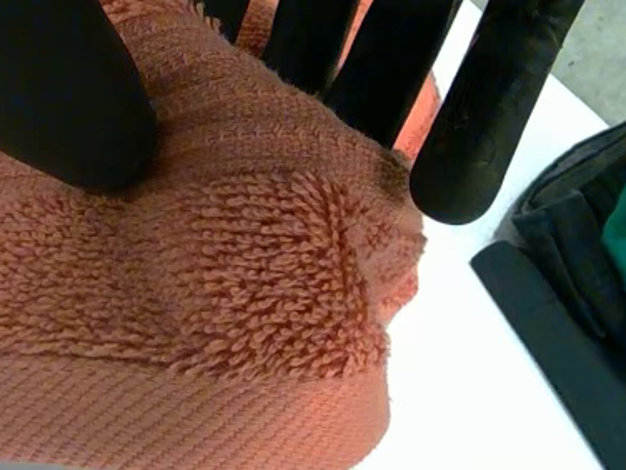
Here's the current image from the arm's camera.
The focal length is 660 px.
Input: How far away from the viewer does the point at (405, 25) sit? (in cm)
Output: About 12.6 cm.
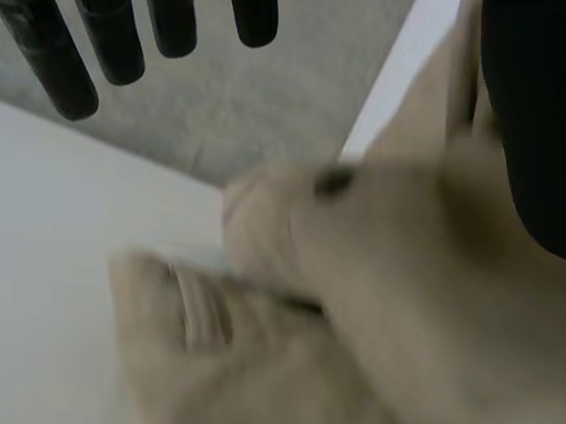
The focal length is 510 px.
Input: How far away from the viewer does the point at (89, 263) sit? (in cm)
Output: About 38.6 cm.
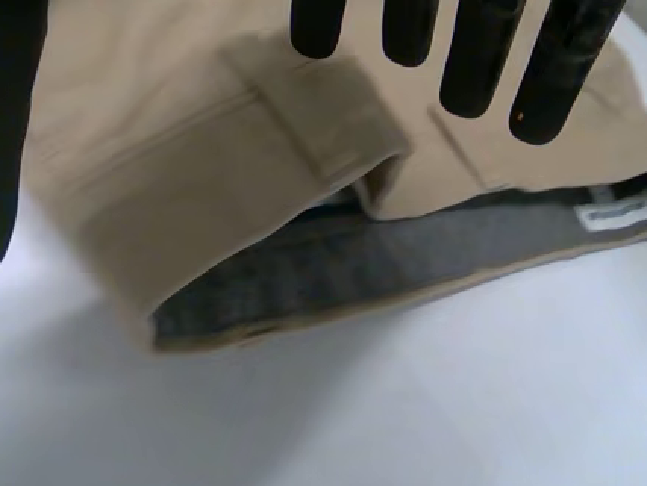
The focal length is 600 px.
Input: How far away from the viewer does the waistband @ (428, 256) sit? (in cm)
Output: About 25.1 cm.
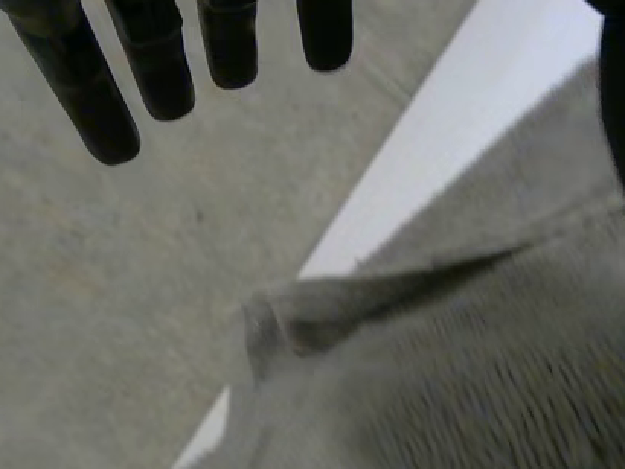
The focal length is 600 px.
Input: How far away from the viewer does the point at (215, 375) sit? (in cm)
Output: About 51.6 cm.
